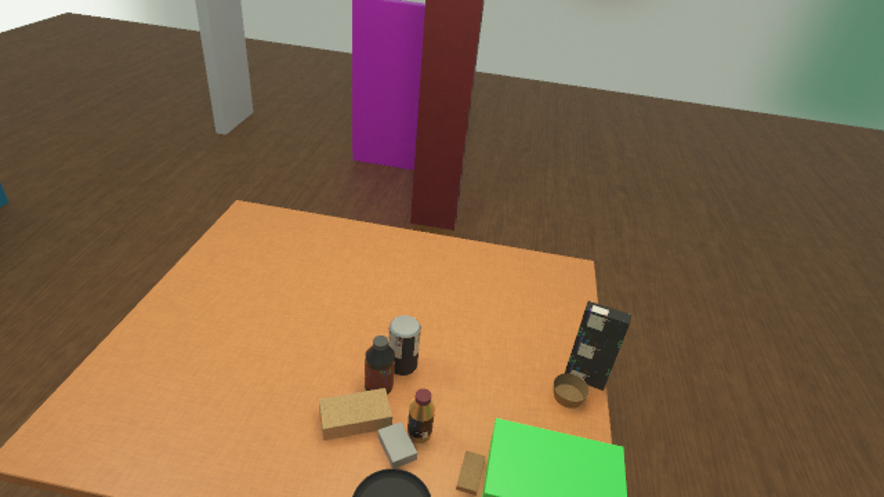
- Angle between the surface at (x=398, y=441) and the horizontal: 0°
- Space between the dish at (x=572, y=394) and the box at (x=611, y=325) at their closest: 0.013 m
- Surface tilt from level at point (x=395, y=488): 0°
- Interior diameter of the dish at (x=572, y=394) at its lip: 0.074 m
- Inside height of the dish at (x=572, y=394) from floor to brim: 0.028 m
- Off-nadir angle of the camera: 54°
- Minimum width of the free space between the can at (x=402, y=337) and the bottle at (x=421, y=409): 0.118 m
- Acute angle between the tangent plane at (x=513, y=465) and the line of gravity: 90°
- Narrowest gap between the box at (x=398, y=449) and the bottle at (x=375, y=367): 0.087 m
